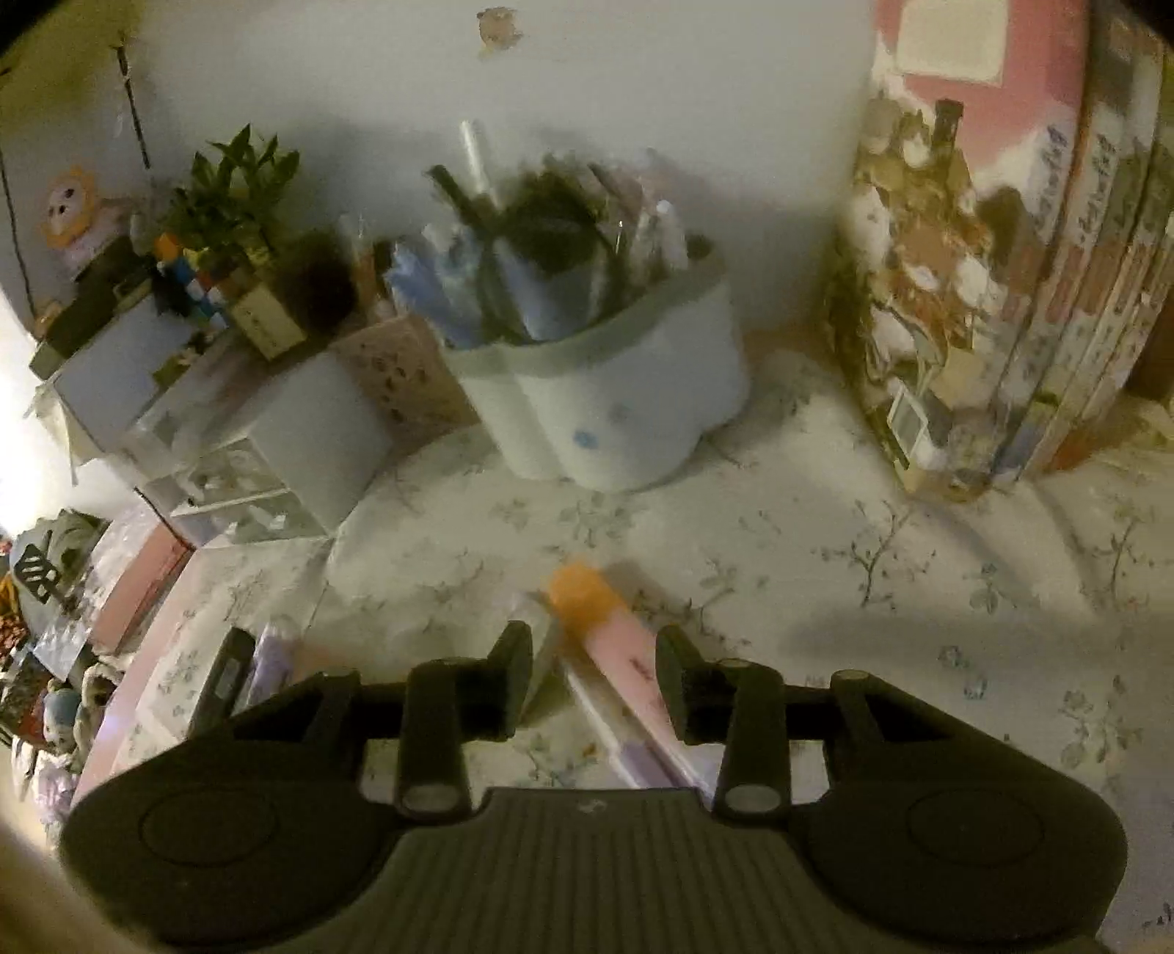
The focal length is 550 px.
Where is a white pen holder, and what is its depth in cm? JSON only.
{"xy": [613, 405], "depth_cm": 23.3}
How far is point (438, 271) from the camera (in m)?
0.226
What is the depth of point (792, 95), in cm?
22.4
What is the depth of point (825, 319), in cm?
29.6
